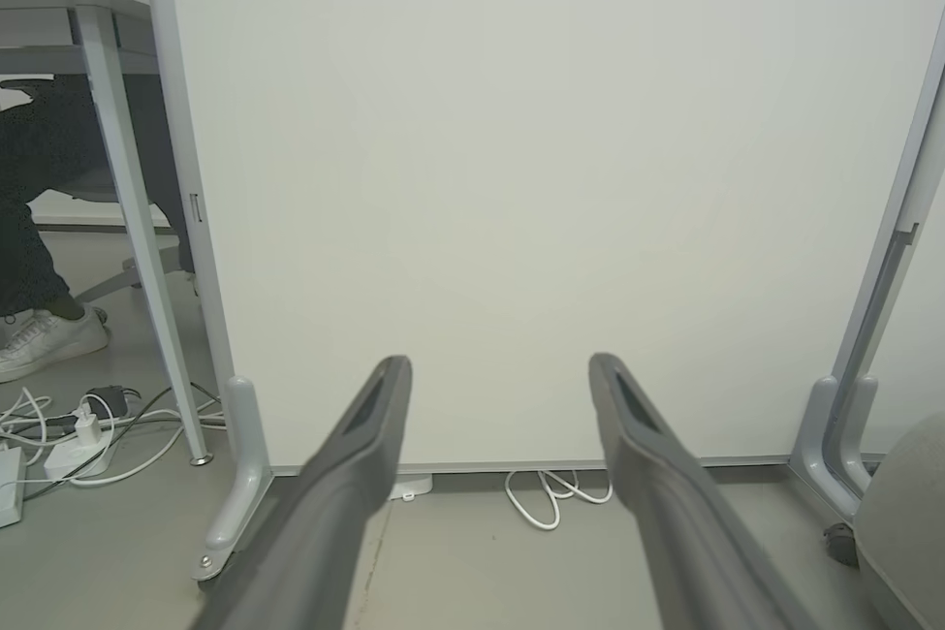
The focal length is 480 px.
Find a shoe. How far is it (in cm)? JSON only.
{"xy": [51, 340], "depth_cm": 125.1}
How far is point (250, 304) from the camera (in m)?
0.673
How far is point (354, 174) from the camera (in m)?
0.618
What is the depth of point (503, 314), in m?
0.710
